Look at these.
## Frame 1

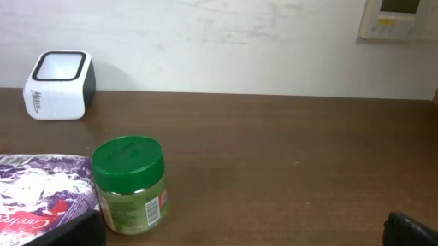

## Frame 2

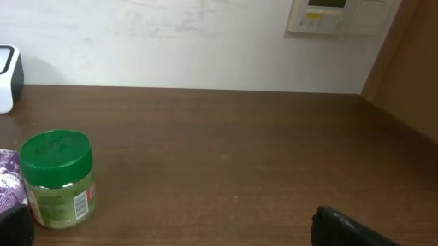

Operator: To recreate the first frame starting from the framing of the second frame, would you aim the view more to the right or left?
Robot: left
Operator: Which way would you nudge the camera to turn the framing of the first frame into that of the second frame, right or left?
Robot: right
